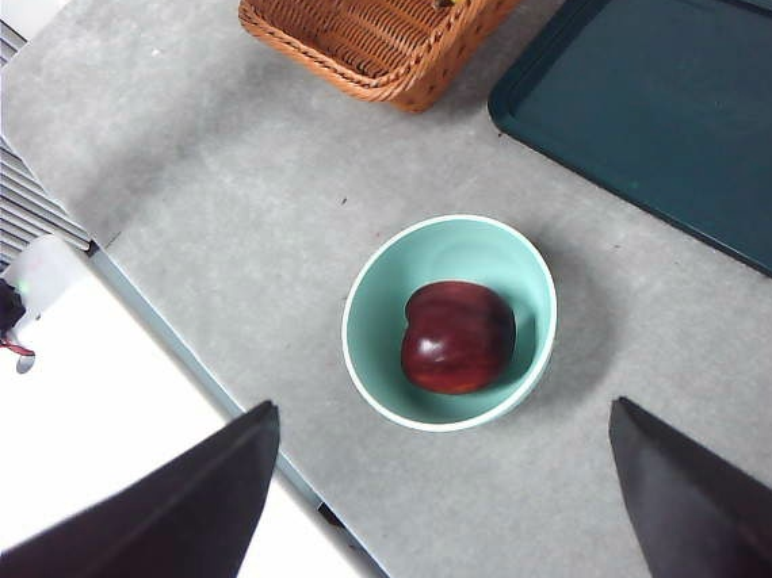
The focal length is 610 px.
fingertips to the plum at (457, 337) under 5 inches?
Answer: No.
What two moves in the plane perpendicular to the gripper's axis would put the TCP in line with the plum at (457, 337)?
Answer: Right 0.2 inches, down 3.0 inches.
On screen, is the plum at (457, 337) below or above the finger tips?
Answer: Above.
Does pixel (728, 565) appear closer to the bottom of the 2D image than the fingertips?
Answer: Yes.
